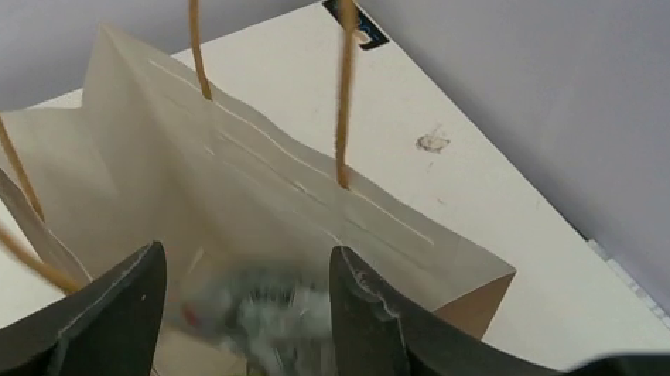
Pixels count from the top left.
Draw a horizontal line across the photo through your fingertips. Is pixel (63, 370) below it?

yes

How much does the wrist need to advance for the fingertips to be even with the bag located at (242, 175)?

3.4 inches

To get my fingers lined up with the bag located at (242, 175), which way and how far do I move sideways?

0.3 inches to the left

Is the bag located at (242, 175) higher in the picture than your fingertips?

yes

